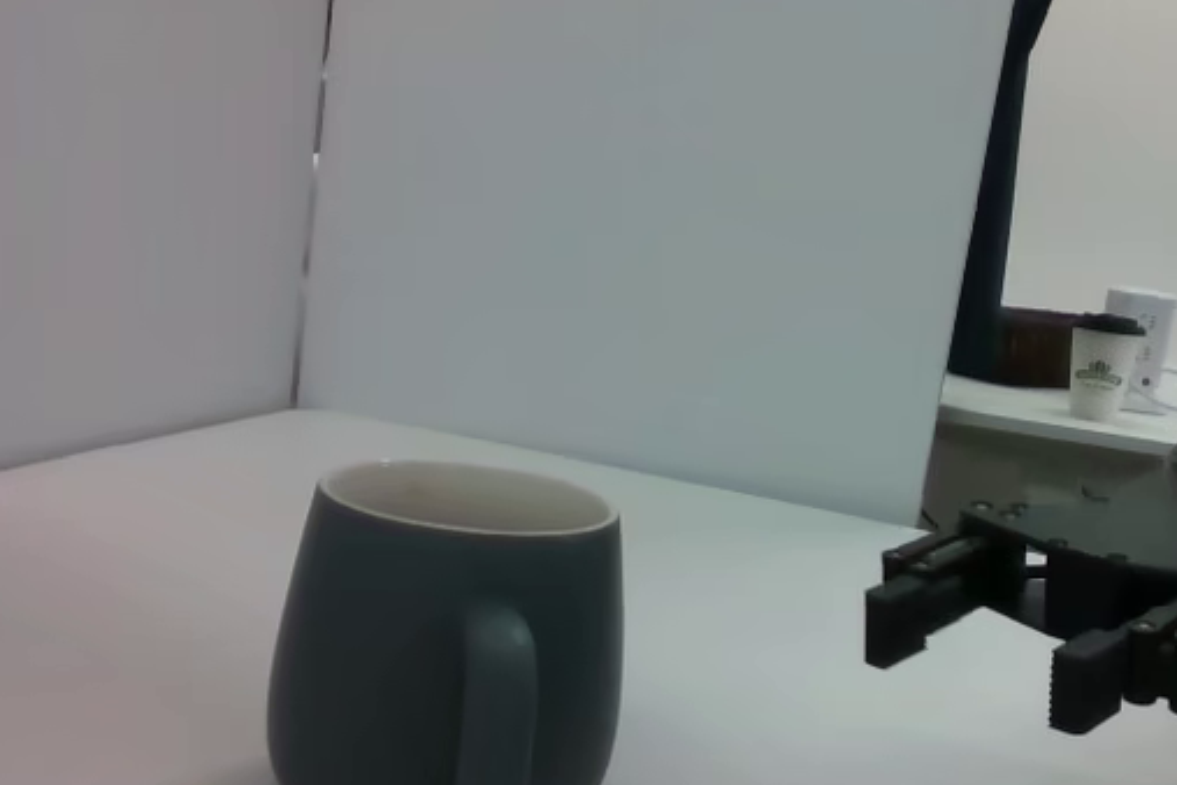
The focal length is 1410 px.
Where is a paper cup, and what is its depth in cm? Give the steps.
Location: (1103, 361)
Edges: (1071, 356), (1128, 375)
Span in the image = sqrt((1128 - 1071)^2 + (375 - 356)^2) = 60 px
Physical span ≈ 7.9 cm
Depth = focal length * physical span / span in the image = 1410 * 7.9 / 60 = 185.7 cm
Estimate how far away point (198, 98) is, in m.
0.803
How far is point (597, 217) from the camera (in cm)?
90.8
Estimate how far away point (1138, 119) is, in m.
1.938
